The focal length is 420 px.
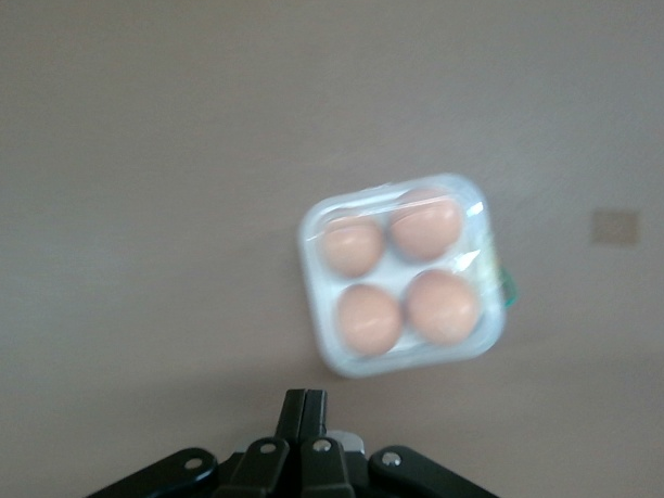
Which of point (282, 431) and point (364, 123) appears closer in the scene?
point (282, 431)

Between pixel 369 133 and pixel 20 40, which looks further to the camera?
pixel 20 40

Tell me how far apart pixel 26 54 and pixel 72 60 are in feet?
0.12

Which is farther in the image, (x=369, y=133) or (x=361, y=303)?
(x=369, y=133)

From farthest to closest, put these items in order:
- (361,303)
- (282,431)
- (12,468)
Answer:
(12,468), (361,303), (282,431)

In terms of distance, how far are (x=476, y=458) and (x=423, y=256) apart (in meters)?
0.14

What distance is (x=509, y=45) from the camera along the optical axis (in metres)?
0.28

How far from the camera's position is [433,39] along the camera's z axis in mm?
284

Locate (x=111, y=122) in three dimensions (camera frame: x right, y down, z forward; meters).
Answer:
(-0.160, -0.092, 0.304)

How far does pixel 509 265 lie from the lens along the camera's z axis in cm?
27.0

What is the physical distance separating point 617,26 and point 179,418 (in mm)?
390

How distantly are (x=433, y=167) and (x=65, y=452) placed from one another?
323mm

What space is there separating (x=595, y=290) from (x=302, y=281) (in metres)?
0.19

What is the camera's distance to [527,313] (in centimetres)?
26.7

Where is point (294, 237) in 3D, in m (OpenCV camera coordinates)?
(-0.025, -0.008, 0.285)

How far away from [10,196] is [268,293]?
20.7 cm

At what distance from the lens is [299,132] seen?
11.38 inches

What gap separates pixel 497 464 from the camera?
0.860ft

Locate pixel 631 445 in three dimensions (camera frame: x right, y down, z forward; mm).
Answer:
(186, 122, 256)

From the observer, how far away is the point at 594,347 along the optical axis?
262mm

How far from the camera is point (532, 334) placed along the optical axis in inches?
10.46

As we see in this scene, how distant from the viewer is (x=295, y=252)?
0.28 meters

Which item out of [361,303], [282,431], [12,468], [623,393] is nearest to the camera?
[282,431]
